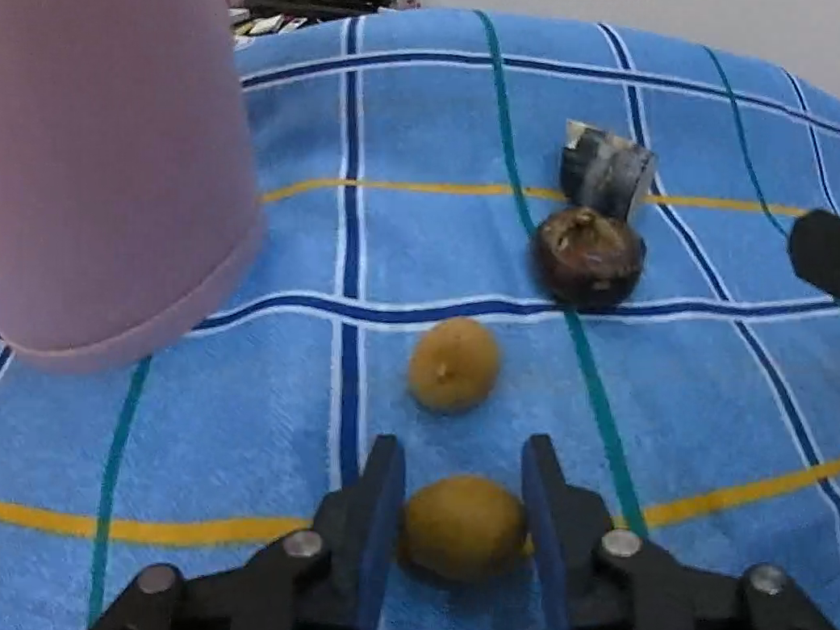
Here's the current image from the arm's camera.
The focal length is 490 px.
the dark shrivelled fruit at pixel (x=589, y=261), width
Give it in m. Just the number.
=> 0.041
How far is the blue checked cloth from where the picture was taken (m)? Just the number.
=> 0.159
